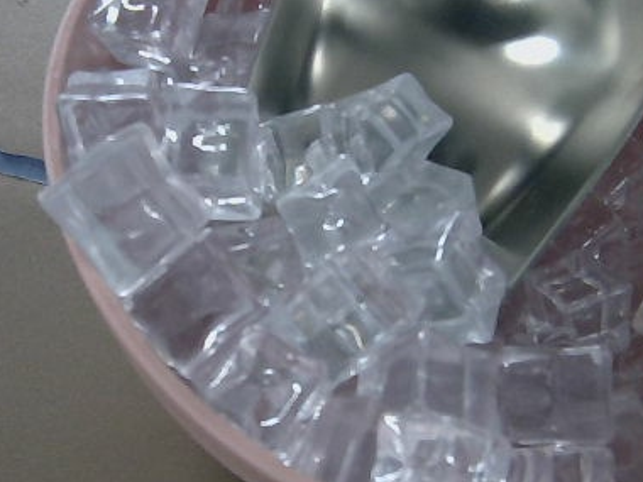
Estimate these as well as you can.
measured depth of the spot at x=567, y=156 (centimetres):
20.8
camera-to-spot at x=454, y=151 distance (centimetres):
20.7
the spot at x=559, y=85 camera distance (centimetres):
20.9
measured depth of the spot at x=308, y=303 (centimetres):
17.4
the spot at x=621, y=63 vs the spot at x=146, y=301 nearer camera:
spot at x=146, y=301
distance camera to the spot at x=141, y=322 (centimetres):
15.8
